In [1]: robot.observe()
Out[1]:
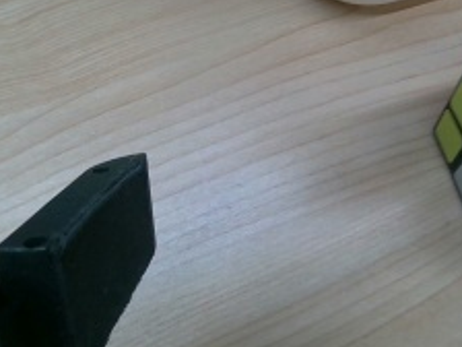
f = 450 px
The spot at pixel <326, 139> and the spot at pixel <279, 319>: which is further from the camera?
The spot at pixel <326, 139>
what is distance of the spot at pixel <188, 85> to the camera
About 6.9 in
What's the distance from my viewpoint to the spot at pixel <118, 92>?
About 7.0 in
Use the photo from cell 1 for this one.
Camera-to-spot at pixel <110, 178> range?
About 3.4 in
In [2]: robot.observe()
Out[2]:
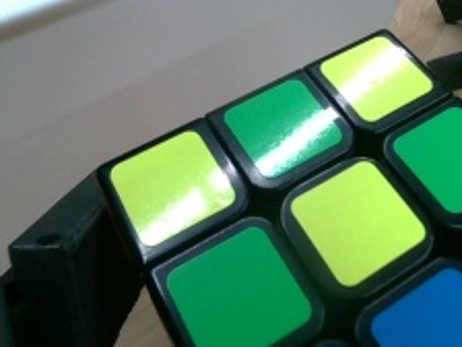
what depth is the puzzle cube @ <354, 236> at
About 2.6 in
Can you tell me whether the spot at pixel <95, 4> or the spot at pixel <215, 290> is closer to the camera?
The spot at pixel <215, 290>
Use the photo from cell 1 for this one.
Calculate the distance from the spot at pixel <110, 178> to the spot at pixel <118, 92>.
About 3.9 in
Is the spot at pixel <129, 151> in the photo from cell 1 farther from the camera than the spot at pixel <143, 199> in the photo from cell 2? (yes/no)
Yes
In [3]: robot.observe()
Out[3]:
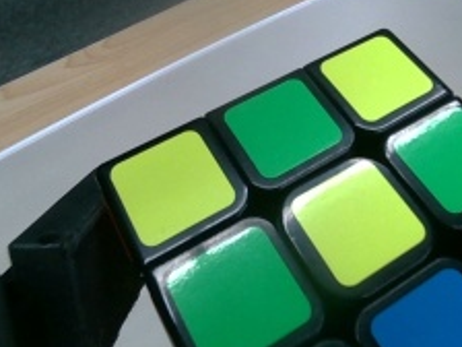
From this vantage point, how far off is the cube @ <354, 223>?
About 2.7 in
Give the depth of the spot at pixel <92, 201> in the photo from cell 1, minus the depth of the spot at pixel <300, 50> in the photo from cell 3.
-3.5 in
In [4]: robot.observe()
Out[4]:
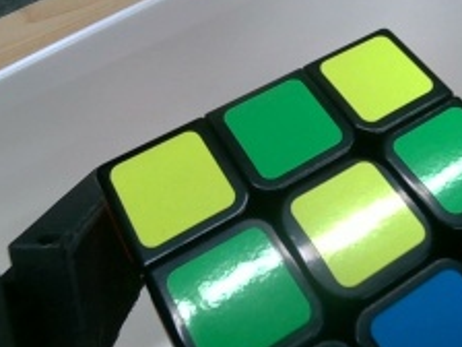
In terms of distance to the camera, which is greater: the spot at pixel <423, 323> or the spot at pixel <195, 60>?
The spot at pixel <195, 60>
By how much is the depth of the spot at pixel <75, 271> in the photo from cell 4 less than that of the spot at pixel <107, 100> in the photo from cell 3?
2.6 in
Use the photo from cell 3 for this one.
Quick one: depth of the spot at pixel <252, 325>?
About 2.5 in
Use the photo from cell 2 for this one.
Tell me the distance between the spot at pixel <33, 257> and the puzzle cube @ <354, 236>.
About 1.8 in
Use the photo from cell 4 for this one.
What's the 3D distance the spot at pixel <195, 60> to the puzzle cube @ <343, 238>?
About 3.2 in
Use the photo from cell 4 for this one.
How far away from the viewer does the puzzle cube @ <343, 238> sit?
About 2.7 in
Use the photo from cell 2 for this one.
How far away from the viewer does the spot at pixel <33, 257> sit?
About 2.7 in
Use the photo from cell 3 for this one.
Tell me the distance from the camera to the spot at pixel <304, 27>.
About 6.2 in
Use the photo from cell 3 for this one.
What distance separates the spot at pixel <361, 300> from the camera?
About 2.5 in
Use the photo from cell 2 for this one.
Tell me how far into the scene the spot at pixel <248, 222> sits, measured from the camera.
About 2.7 in
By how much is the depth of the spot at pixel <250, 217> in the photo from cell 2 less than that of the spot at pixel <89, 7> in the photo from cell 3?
46.1 in
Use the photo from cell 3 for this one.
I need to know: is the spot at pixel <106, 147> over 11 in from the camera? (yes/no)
No
